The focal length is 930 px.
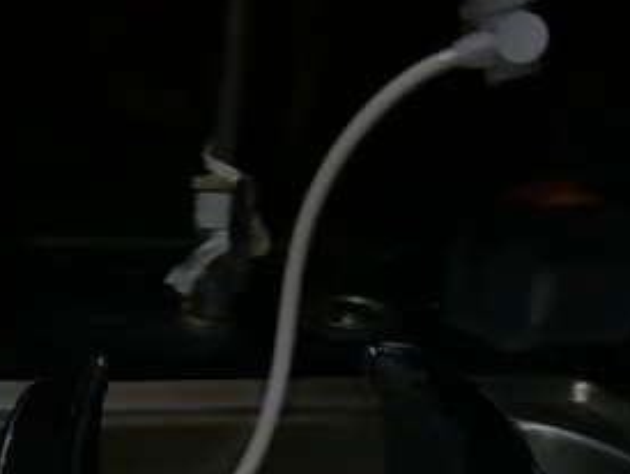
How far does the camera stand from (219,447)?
59.1 centimetres

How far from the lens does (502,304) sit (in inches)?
27.66

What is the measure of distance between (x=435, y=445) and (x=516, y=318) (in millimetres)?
630

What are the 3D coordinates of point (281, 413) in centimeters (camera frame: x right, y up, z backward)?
(-2.3, -11.3, -60.2)

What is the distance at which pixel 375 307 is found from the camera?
0.699m

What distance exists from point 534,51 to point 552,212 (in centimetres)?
16.9

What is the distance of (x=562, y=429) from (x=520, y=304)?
0.305 feet

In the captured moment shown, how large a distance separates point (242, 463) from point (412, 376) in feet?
1.640

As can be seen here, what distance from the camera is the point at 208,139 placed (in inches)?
24.51

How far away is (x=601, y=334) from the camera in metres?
0.729

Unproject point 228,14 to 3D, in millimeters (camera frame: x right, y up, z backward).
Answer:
(-55, 139, -581)

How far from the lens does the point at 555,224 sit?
683mm

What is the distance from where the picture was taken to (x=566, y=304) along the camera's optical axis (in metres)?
0.710

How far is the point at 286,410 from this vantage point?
0.604m

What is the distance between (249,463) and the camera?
1.890 feet

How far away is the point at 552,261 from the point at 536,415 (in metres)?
0.109

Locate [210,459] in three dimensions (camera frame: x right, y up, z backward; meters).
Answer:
(-0.068, -0.141, -0.590)
